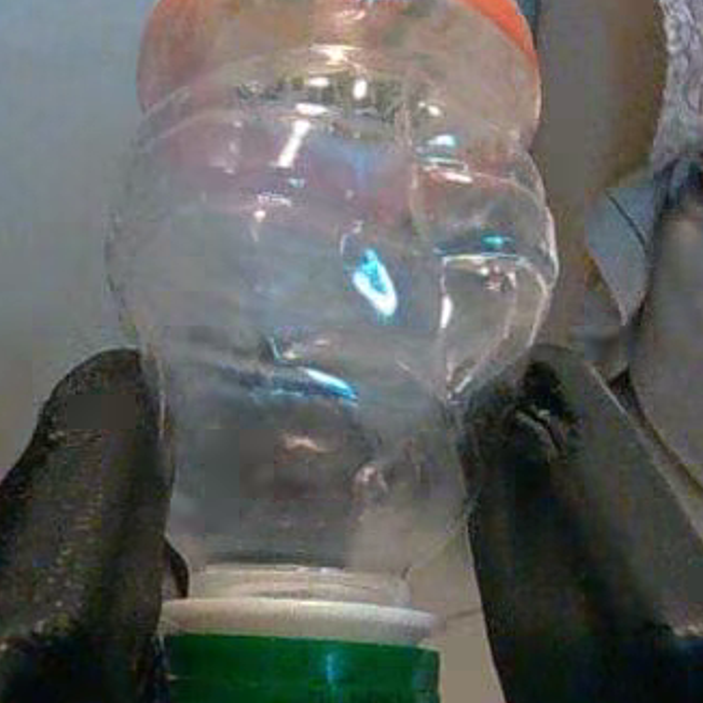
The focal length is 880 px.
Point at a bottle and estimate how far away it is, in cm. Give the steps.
Location: (333, 240)
Endpoints: (132, 325), (538, 325)
Span in pixels = 538 - 132 = 406 px
Actual span ≈ 4.2 cm
Distance = focal length * actual span / span in pixels = 880 * 4.2 / 406 = 9.1 cm
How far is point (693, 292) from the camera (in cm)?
75.4
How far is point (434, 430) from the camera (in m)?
0.085
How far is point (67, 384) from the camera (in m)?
0.090
